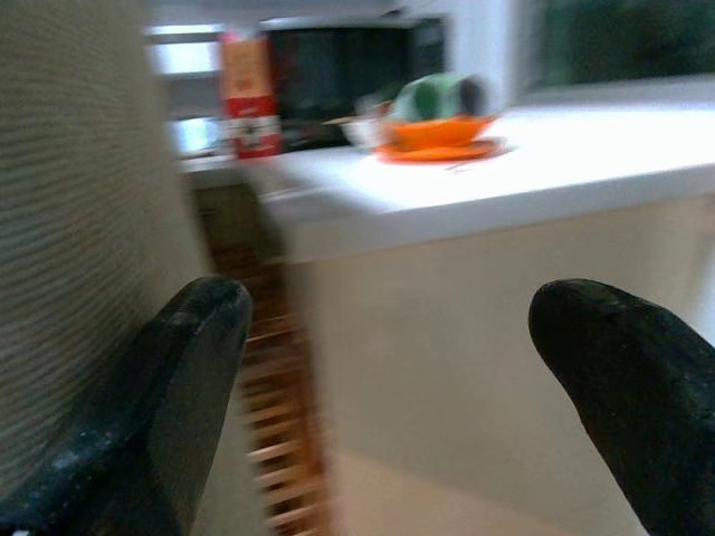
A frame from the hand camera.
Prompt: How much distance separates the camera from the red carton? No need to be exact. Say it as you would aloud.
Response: Ninety-nine centimetres

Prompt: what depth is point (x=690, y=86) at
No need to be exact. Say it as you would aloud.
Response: Eighty centimetres

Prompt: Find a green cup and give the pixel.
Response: (x=442, y=95)

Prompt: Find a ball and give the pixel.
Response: No ball in this image

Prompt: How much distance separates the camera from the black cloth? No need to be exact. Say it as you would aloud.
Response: Not in this picture

